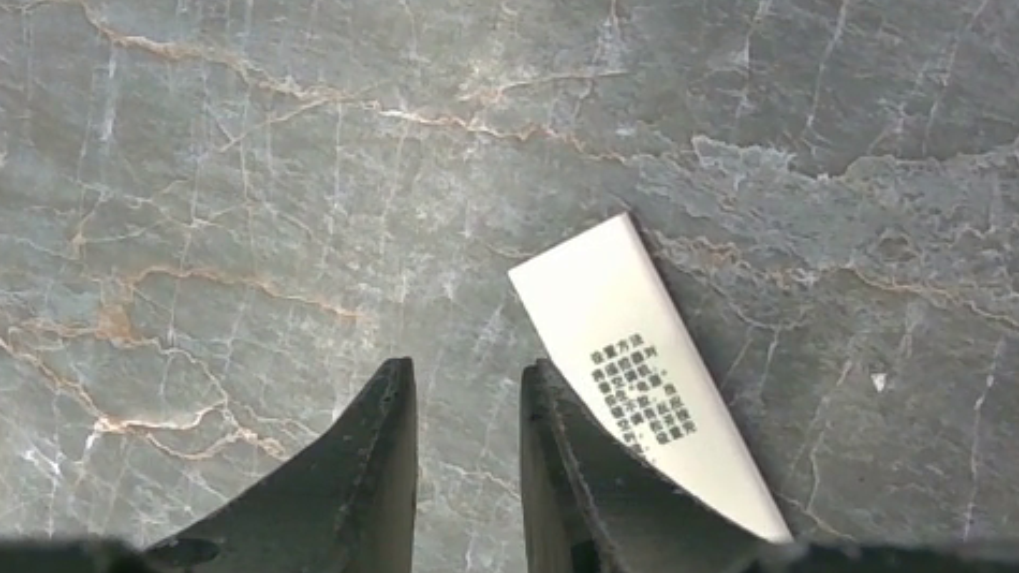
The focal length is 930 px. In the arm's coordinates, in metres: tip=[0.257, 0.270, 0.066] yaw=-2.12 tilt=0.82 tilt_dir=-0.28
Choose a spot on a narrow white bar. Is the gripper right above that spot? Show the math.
Narrow white bar: at (593, 290)
Going straight down, the gripper lands at: (537, 324)
Error right in the image ~ 0.012 m
Error up in the image ~ 0.007 m
Image right, in the arm's axes = (cos(yaw), sin(yaw)) = (cos(-2.12), sin(-2.12)) = (-0.522, -0.853)
Image up, in the arm's axes = (-sin(yaw), cos(yaw)) = (0.853, -0.522)
Move = error right * image right + error up * image up = 0.012 * (-0.522, -0.853) + 0.007 * (0.853, -0.522) = (0.000, -0.014) m
New position = tip + move = (0.257, 0.270) + (0.000, -0.014) = (0.257, 0.256) m
Distance to move = sqrt(0.000**2 + (-0.014)**2) = 0.014 m
Lined up (within 0.02 m)? 0.014 < 0.02, so yes
